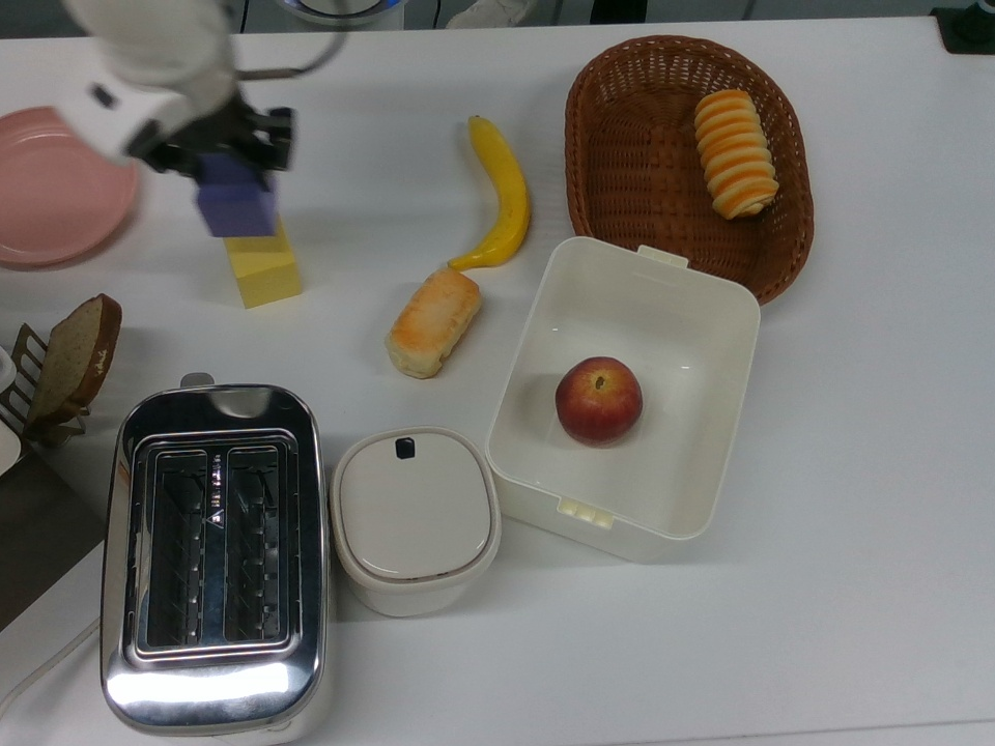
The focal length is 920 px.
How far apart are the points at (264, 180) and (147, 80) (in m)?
0.222
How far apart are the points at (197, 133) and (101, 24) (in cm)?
14.1
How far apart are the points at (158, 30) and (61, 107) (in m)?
0.117
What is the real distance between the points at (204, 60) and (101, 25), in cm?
7.8
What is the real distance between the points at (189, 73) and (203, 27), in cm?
3.2
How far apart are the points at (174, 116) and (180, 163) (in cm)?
13.6
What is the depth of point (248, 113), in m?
0.713
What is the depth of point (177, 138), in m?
0.686
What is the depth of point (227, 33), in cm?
61.9
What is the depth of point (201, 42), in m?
0.590
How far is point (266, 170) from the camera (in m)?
0.788
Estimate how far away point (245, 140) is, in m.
0.740
